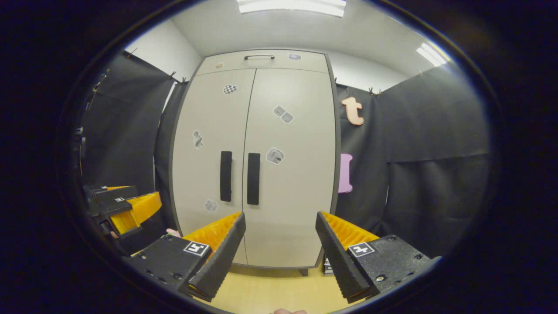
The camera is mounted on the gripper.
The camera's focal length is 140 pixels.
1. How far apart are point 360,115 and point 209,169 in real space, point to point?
roughly 113.3 cm
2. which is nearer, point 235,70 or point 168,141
point 235,70
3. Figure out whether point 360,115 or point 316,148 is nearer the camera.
point 316,148
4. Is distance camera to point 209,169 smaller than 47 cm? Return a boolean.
true
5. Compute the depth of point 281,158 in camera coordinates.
roughly 37.1 cm
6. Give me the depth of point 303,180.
roughly 36.8 cm
